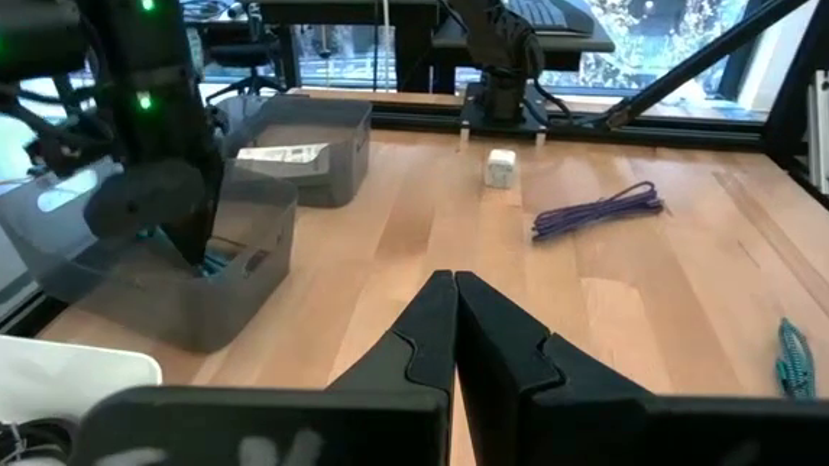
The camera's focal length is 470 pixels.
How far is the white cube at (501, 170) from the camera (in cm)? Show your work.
Real size ≈ 4.5 cm
Edges: (501, 149), (501, 187)
Size in the image = 187 - 149 = 38 px
Depth = focal length * real size / size in the image = 470 * 4.5 / 38 = 55.7 cm
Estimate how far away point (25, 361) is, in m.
0.258
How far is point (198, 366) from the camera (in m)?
0.333
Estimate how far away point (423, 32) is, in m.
0.958
